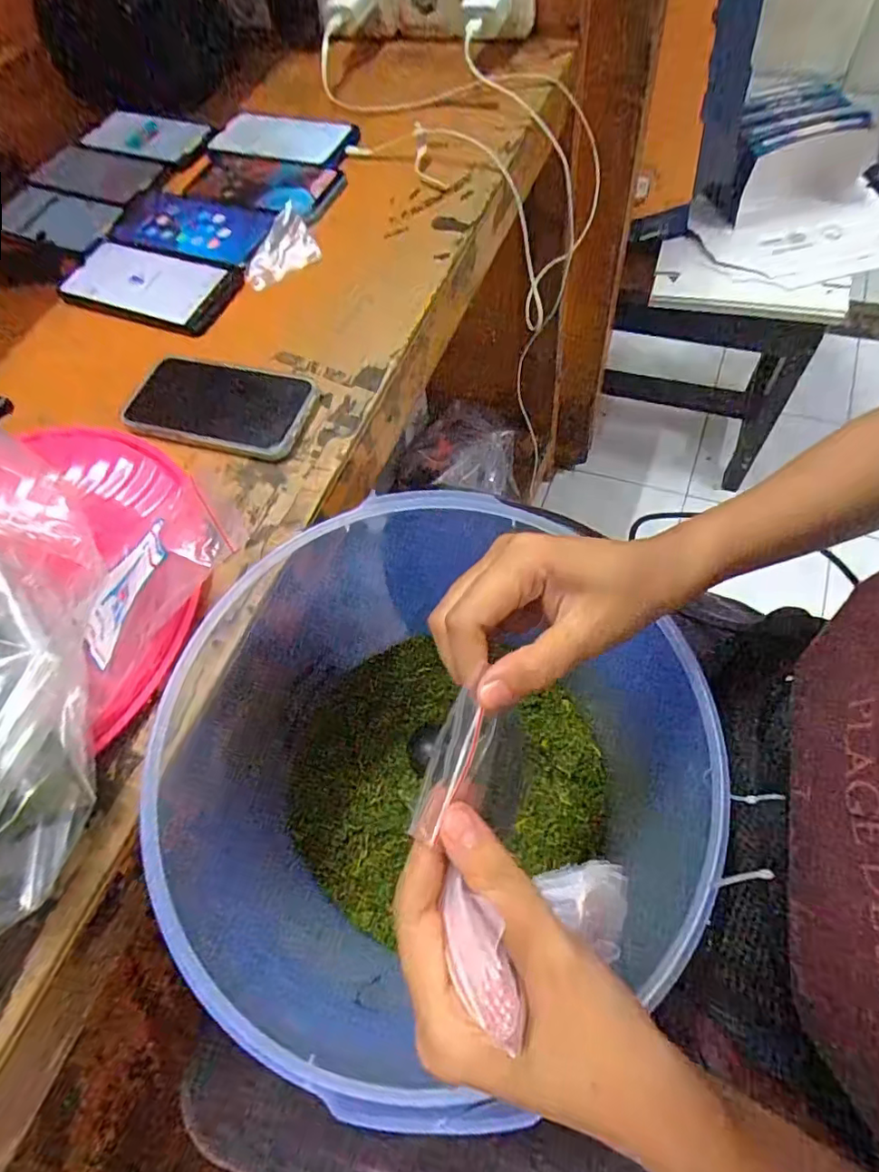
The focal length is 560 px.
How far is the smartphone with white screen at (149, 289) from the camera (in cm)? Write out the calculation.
Edge pixels: (76, 268), (226, 307)
Actual size: about 14.1 cm
Apparent size = sqrt((226 - 76)^2 + (307 - 268)^2) = 155 px
Distance = focal length * actual size / apparent size = 560 * 14.1 / 155 = 50.9 cm
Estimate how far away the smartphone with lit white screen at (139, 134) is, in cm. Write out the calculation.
Edge pixels: (93, 128), (201, 147)
Actual size: about 12.3 cm
Apparent size = sqrt((201 - 93)^2 + (147 - 128)^2) = 110 px
Distance = focal length * actual size / apparent size = 560 * 12.3 / 110 = 62.6 cm
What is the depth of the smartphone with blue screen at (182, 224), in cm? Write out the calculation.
Edge pixels: (124, 214), (263, 242)
Actual size: about 13.5 cm
Apparent size = sqrt((263 - 124)^2 + (242 - 214)^2) = 142 px
Distance = focal length * actual size / apparent size = 560 * 13.5 / 142 = 53.2 cm
